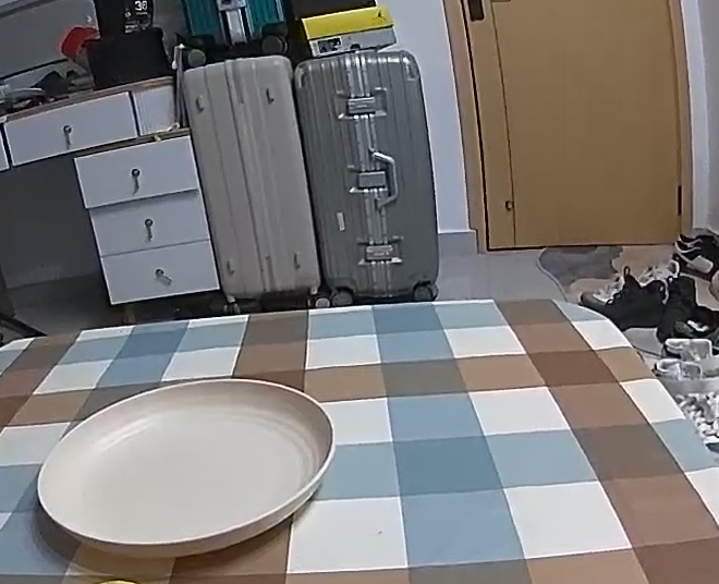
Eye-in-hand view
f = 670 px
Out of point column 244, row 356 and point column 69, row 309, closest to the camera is point column 244, row 356.
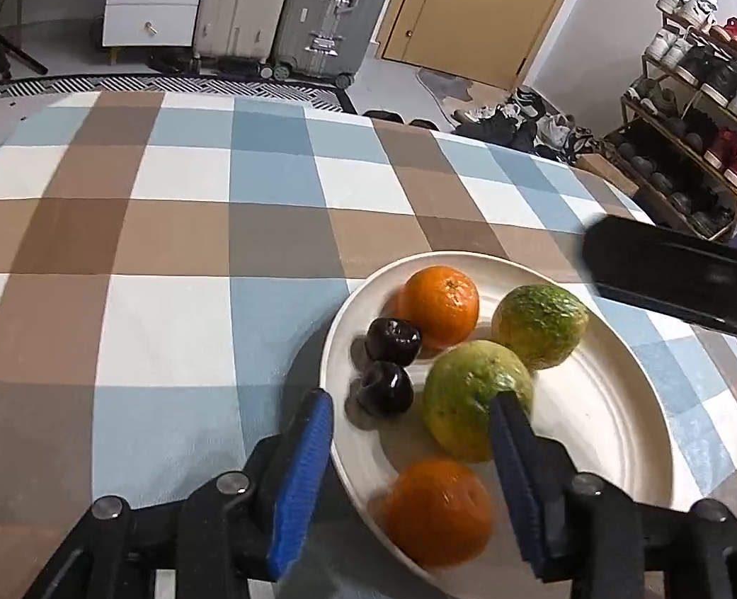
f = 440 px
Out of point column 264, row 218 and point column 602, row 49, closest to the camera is point column 264, row 218.
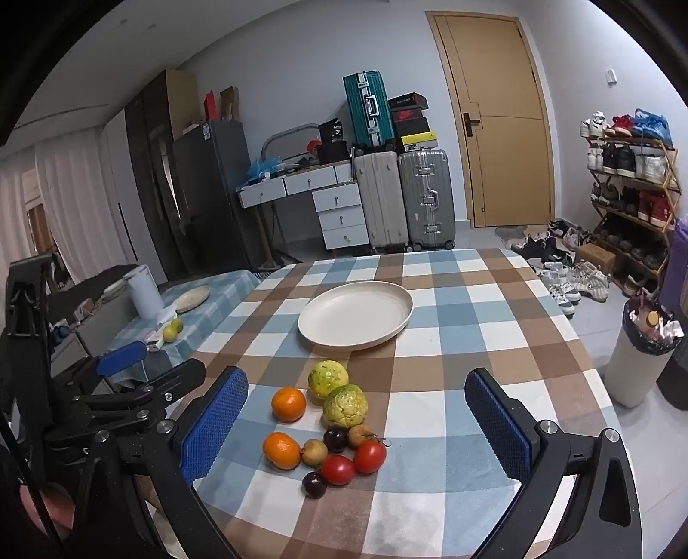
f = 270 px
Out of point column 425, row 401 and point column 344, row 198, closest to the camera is point column 425, row 401.
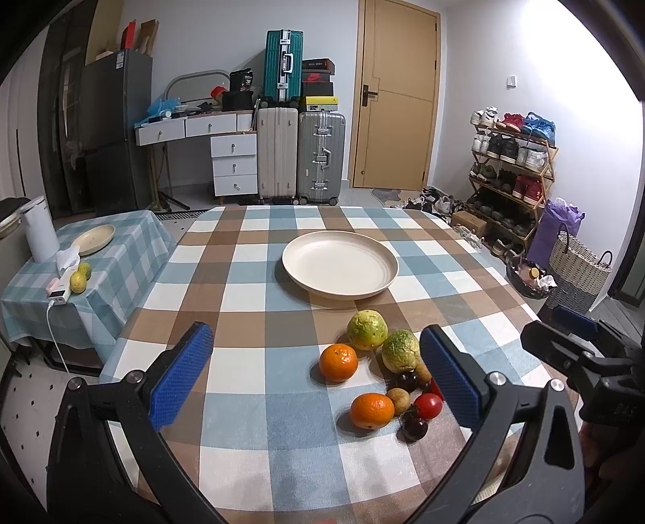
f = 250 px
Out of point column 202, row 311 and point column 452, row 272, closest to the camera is point column 202, row 311.
